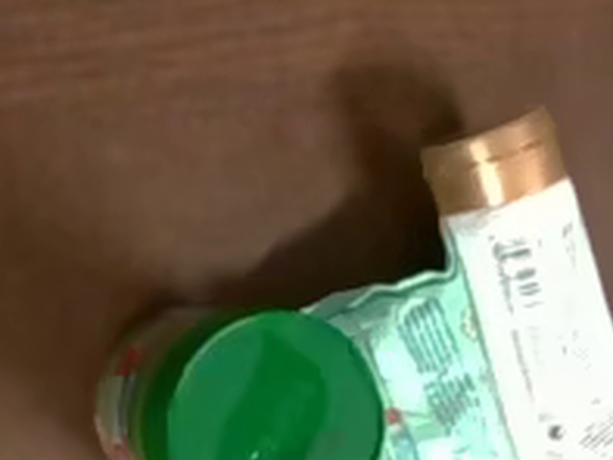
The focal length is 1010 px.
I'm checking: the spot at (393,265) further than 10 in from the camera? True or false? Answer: true
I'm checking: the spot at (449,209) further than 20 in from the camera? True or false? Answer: false
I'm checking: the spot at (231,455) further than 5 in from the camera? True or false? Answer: true
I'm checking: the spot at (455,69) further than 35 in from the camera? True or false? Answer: false
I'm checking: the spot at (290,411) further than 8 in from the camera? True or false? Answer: true
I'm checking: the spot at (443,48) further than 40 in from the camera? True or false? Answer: false
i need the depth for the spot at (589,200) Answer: 17.2 in
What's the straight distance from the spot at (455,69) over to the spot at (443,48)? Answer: 0.4 in
